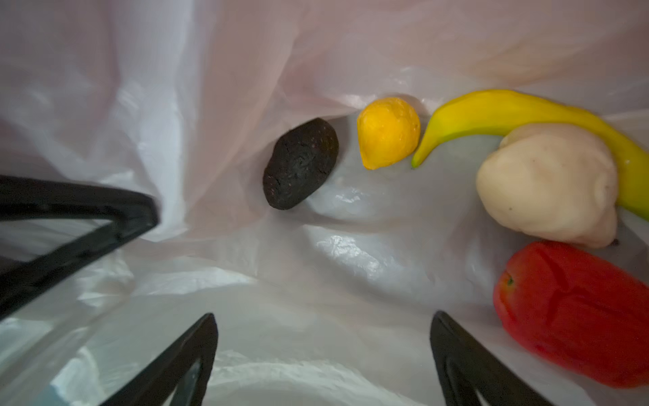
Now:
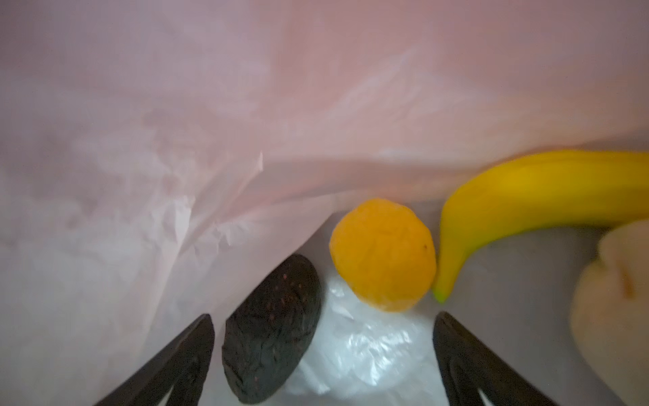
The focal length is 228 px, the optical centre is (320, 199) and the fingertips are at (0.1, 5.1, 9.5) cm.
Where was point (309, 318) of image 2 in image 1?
[329, 163]
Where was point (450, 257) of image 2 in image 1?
[427, 140]
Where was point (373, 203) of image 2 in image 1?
[392, 100]
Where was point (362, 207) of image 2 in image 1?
[386, 100]
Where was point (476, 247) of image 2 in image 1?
[444, 139]
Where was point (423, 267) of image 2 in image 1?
[410, 138]
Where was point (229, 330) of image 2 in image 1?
[278, 151]
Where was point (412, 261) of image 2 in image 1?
[406, 133]
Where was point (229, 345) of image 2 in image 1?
[275, 162]
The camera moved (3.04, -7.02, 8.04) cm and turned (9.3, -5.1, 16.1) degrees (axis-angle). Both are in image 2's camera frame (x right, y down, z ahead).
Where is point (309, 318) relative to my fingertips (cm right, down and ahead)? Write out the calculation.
Same point in image 1: (329, 163)
Lens distortion: small, but non-square pixels can throw off triangulation
Depth by eye ≈ 13.5 cm
Right of the camera ≈ -0.6 cm
Down from the camera ≈ 6.6 cm
Offset = (right, down, depth) − fingertips = (-0.6, 6.6, 13.5) − (0.1, 5.1, 9.5) = (-0.7, 1.5, 4.0) cm
Between the fingers? no
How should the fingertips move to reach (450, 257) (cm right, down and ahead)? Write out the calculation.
Same point in image 1: (427, 140)
Lens distortion: small, but non-square pixels can throw off triangulation
Depth by eye ≈ 11.9 cm
Right of the camera ≈ 6.8 cm
Down from the camera ≈ 2.8 cm
Offset = (right, down, depth) − fingertips = (6.8, 2.8, 11.9) − (0.1, 5.1, 9.5) = (6.7, -2.3, 2.4) cm
Between the fingers? no
